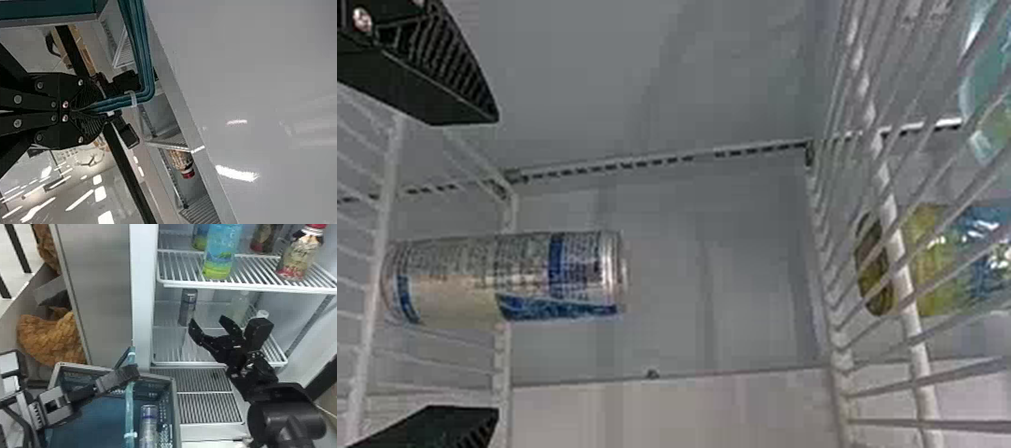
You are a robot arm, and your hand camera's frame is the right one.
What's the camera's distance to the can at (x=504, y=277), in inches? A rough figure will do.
Around 11 inches
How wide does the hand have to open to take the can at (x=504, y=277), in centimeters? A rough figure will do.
Around 5 centimeters
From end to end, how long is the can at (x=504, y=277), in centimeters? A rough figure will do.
Around 13 centimeters
